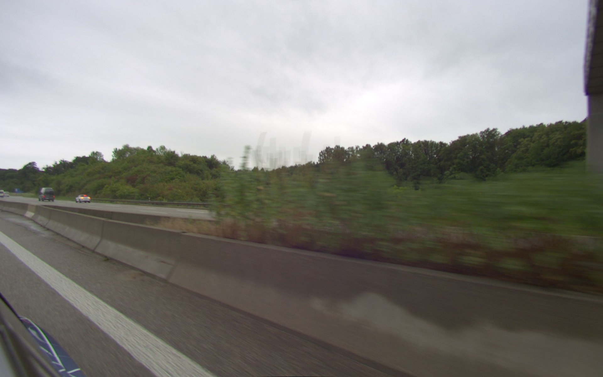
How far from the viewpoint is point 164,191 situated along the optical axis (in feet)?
219

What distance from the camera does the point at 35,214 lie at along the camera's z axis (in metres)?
16.7

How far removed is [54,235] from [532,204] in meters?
13.2

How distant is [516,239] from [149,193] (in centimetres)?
6848

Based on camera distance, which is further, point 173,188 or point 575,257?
point 173,188

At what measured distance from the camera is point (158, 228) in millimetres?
9404

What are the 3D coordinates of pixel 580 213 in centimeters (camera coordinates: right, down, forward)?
(164, 15, 181)

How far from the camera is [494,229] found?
2.20 metres

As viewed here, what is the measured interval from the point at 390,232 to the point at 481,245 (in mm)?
682

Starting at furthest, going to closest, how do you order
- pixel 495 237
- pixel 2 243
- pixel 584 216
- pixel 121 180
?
pixel 121 180 → pixel 2 243 → pixel 495 237 → pixel 584 216

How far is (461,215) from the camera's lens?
248cm

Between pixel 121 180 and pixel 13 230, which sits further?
pixel 121 180

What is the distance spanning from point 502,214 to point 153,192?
68.4 m

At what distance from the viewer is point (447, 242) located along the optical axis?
2589mm

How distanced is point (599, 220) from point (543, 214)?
10.1 inches

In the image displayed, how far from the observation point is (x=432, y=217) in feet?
8.77

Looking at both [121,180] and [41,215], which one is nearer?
[41,215]

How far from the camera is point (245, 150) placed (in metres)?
4.29

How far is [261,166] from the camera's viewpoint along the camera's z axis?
432 centimetres

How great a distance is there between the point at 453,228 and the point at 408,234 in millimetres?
423

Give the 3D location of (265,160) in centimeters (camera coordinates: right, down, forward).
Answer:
(-42, -36, 422)

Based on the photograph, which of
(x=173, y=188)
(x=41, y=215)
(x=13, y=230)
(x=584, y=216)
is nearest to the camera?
(x=584, y=216)

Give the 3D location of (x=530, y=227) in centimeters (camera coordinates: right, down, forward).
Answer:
(150, 25, 201)
